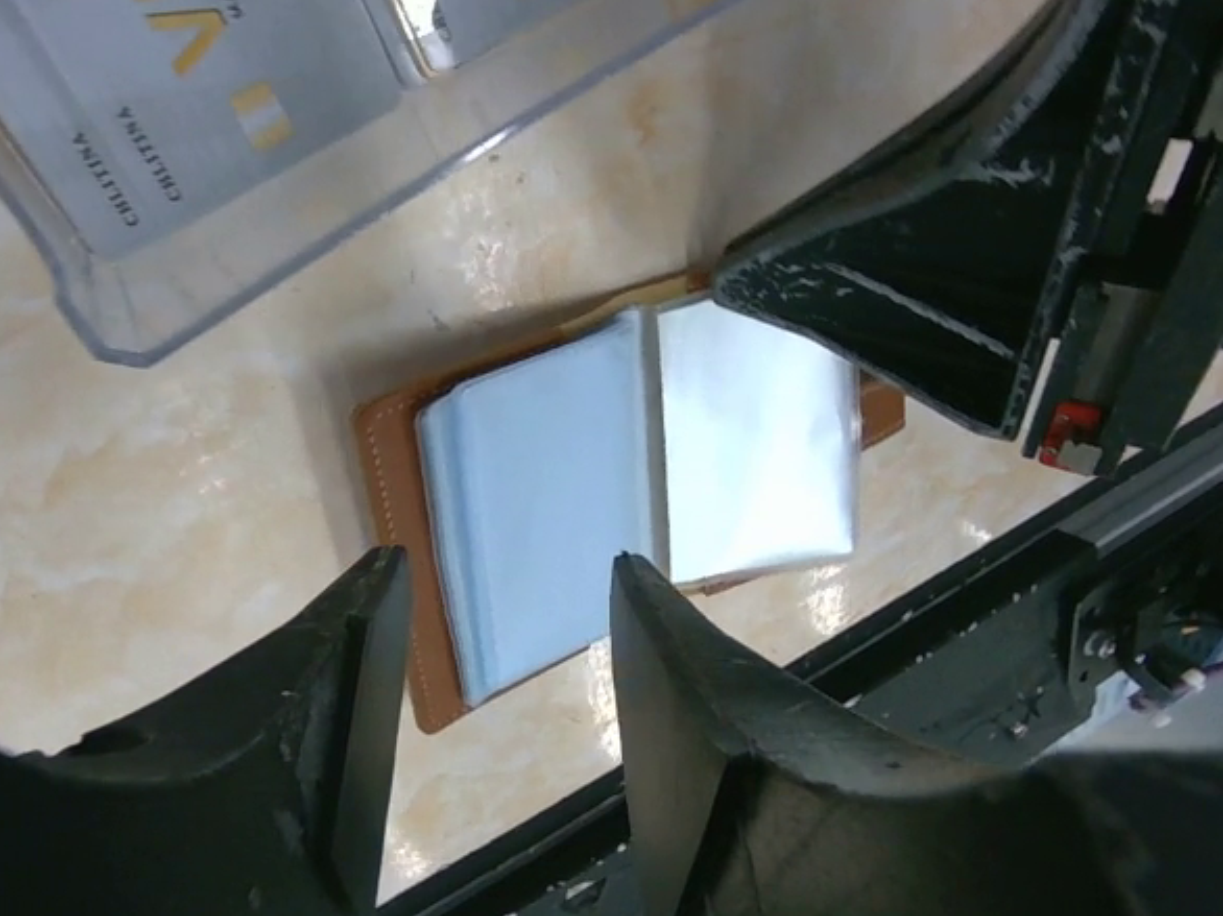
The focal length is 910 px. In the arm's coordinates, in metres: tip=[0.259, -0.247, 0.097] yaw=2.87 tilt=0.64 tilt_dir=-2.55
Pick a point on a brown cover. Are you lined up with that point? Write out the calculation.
Brown cover: at (387, 435)
Where the gripper would land, going straight down: (377, 447)
Gap right in the image ~ 0.002 m
Gap up in the image ~ 0.003 m
Image right, in the arm's axes = (cos(yaw), sin(yaw)) = (cos(2.87), sin(2.87)) = (-0.963, 0.268)
Image up, in the arm's axes = (-sin(yaw), cos(yaw)) = (-0.268, -0.963)
Move = gap right * image right + gap up * image up = 0.002 * (-0.963, 0.268) + 0.003 * (-0.268, -0.963) = (-0.003, -0.002) m
New position = tip + move = (0.259, -0.247) + (-0.003, -0.002) = (0.256, -0.249) m
Length of the move = sqrt((-0.003)**2 + (-0.002)**2) = 0.004 m
Lined up (within 0.02 m)? 0.004 < 0.02, so yes
